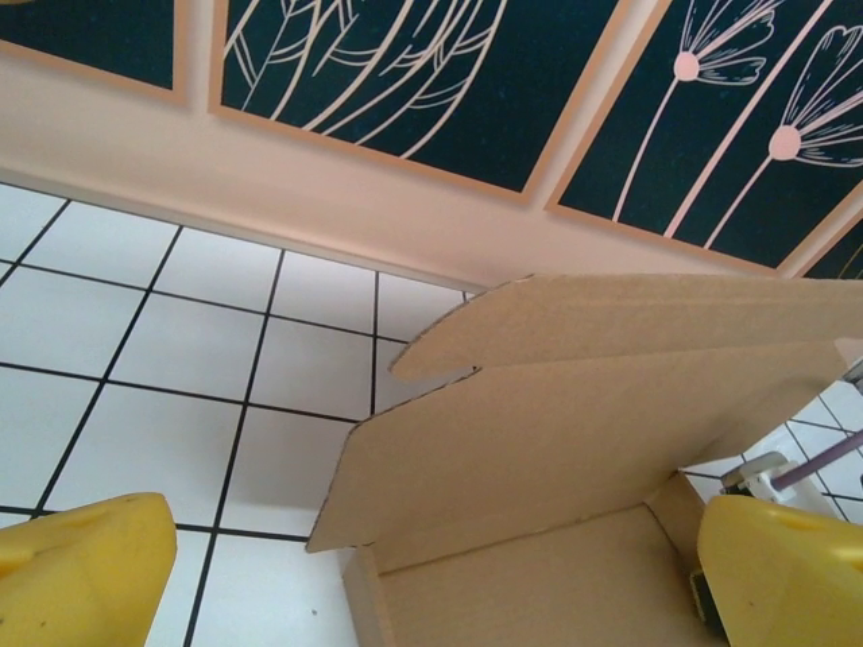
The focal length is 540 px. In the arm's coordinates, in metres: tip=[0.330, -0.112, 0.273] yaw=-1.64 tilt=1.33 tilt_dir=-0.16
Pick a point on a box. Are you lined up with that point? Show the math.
Box: at (517, 511)
Going straight down, the gripper lands: below the picture
Error right in the picture ≈ 0.131 m
Error up in the picture ≈ 0.134 m
Picture right, in the arm's axes = (cos(yaw), sin(yaw)) = (cos(-1.64), sin(-1.64)) = (-0.069, -0.998)
Picture up, in the arm's axes = (-sin(yaw), cos(yaw)) = (0.998, -0.069)
Move = error right × picture right + error up × picture up = 0.131 × (-0.069, -0.998) + 0.134 × (0.998, -0.069) = (0.125, -0.140) m
New position = tip + move = (0.330, -0.112) + (0.125, -0.140) = (0.455, -0.252) m
Length of the move = √(0.125² + (-0.140)²) = 0.188 m
Lined up (within 0.02 m)? 0.188 ≥ 0.02, so no
